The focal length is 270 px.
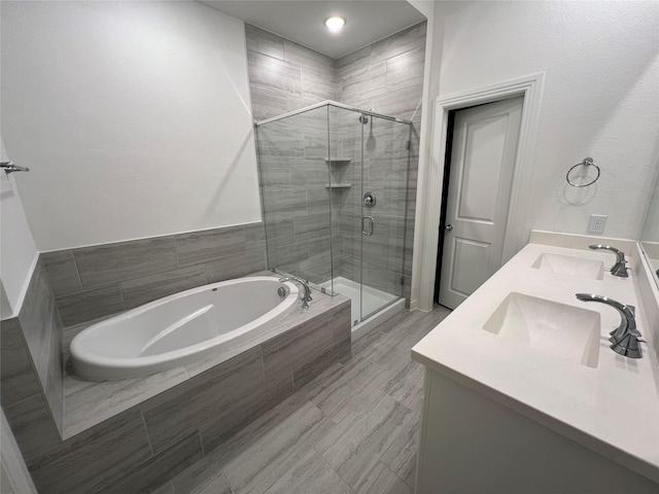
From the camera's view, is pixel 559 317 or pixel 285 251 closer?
pixel 559 317

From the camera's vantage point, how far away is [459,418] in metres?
0.74

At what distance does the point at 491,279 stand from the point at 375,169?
1666 mm

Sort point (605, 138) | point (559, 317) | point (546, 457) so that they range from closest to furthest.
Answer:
point (546, 457), point (559, 317), point (605, 138)

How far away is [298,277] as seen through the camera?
7.89ft

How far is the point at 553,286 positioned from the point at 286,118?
7.14 ft

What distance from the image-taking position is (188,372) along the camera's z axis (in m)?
1.31

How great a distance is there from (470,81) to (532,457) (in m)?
2.35

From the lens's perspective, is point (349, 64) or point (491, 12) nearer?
point (491, 12)

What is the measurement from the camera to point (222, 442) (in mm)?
1438

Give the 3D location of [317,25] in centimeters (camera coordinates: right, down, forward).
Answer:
(-10, -179, 214)

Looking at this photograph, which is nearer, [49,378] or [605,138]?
[49,378]

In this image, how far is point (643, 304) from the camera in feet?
3.40

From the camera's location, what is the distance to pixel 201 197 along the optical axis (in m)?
2.06

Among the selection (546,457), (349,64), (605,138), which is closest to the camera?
(546,457)

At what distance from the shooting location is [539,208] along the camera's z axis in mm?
1884

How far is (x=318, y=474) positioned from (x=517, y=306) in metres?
1.20

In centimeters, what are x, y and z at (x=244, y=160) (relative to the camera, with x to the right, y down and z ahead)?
(-73, -74, 226)

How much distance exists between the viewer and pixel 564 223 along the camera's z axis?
179 cm

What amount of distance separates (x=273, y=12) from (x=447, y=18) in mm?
1337

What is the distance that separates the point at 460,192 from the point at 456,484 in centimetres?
217

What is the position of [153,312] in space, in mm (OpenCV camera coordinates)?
(-1210, 451, 1826)

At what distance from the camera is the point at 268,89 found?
2312 mm
